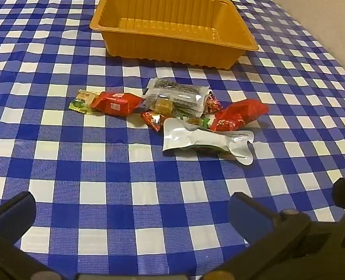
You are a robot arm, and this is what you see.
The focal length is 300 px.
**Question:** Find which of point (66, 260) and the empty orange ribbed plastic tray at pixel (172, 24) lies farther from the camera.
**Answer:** The empty orange ribbed plastic tray at pixel (172, 24)

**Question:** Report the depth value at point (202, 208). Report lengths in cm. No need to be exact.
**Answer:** 31 centimetres

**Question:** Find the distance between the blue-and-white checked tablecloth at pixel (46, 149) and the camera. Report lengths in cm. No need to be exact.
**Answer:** 32 centimetres

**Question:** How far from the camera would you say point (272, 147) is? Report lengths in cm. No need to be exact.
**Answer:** 40 centimetres

